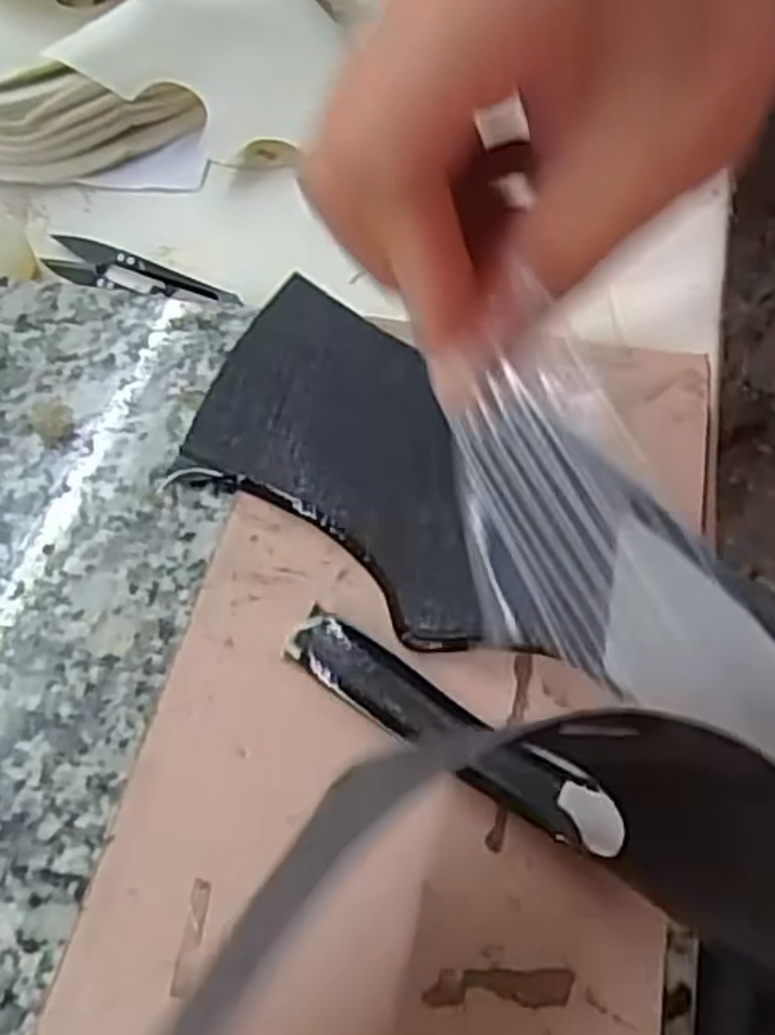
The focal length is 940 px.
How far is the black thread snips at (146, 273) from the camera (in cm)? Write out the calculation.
Opposite edges: (41, 257), (239, 302)
True span ≈ 8.6 cm
Apparent span = √((239 − 41)² + (302 − 257)²) = 203 px
Depth = focal length × true span ÷ apparent span = 940 × 8.6 ÷ 203 = 39.8 cm
